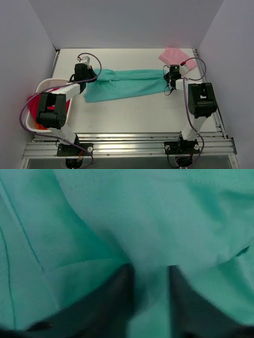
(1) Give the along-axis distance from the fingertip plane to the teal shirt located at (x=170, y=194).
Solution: Around 5.3 centimeters.
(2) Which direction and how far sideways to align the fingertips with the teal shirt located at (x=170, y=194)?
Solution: 1.0 centimeters to the right.
